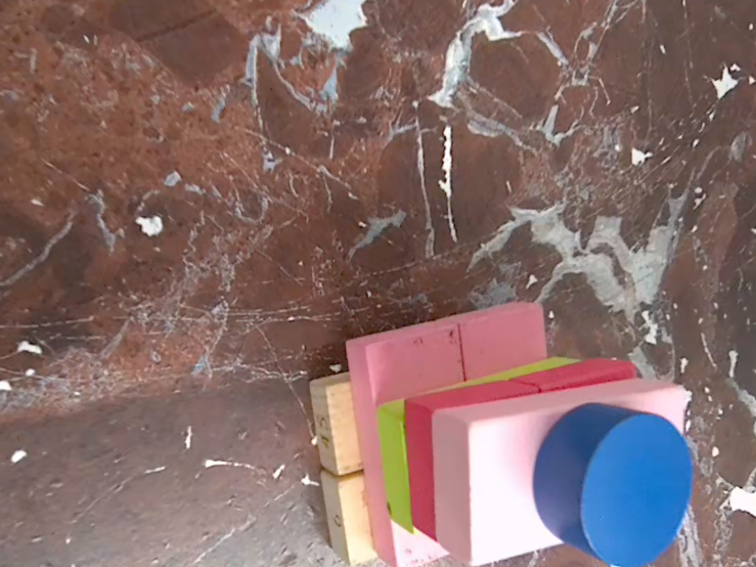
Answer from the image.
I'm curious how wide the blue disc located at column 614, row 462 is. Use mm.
33 mm
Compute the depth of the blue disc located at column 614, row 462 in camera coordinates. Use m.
0.137 m
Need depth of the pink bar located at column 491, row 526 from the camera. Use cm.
14.6 cm
